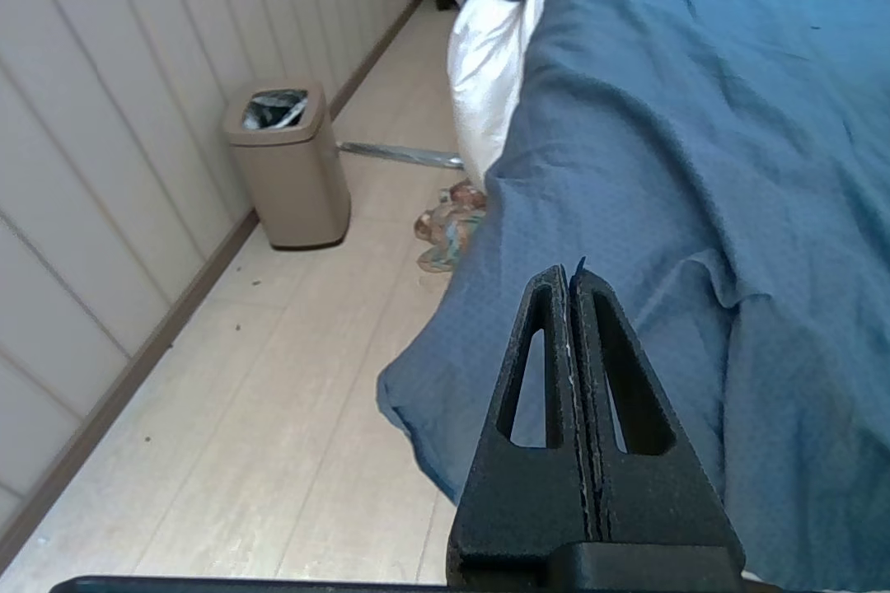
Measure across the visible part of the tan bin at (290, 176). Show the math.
True size ≈ 34.1 cm
Edge pixels: (266, 80), (308, 248)
Size in the image = √((308 − 266)² + (248 − 80)²) = 173 px
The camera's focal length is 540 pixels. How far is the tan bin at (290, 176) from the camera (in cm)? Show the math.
Distance from the camera = focal length × true size / size in the image = 540 × 34.1 / 173 = 106.4 cm
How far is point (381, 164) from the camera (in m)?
1.366
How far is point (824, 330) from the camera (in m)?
0.329
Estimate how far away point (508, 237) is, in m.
0.392
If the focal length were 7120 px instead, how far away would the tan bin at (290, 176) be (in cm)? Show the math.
Distance from the camera = focal length × true size / size in the image = 7120 × 34.1 / 173 = 1403.4 cm
